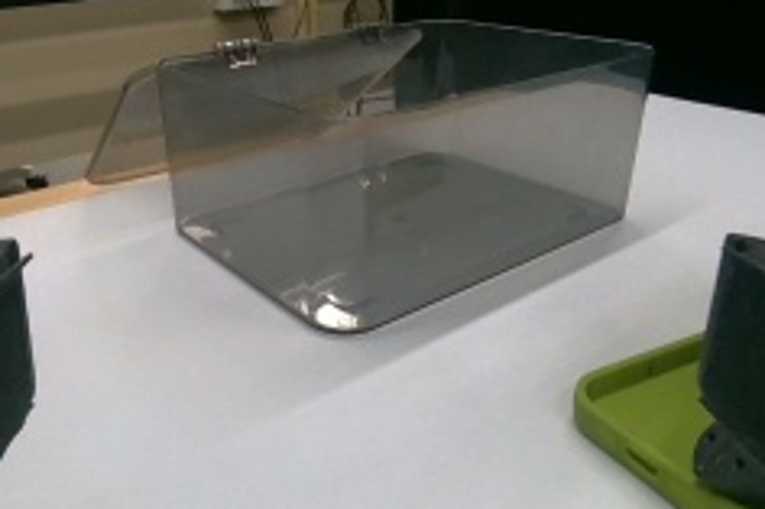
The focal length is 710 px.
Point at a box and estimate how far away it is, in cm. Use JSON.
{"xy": [400, 153], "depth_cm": 28.4}
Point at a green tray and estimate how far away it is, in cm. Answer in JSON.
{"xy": [643, 419], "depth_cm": 24.7}
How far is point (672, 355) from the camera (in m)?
0.268
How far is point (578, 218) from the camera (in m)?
0.380
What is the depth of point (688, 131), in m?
0.568
